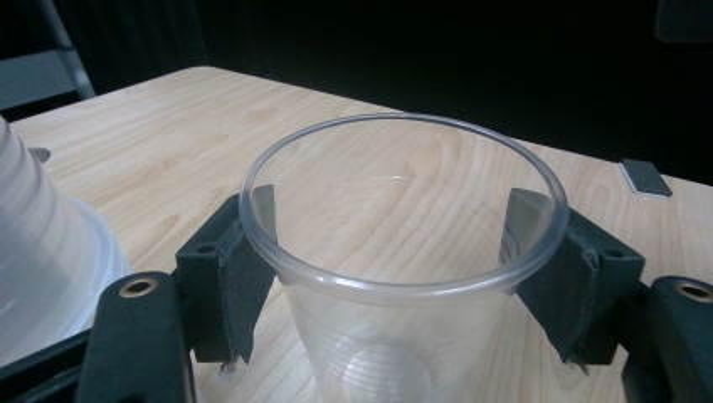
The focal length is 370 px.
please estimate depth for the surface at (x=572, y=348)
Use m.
~0.071 m.
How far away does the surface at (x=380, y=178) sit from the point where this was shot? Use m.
~0.112 m.
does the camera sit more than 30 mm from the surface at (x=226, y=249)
Yep.
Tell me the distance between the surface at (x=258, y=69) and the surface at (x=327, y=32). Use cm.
~47.0 cm.
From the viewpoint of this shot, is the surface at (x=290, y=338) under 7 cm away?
Nope.
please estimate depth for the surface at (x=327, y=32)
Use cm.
~92.1 cm.
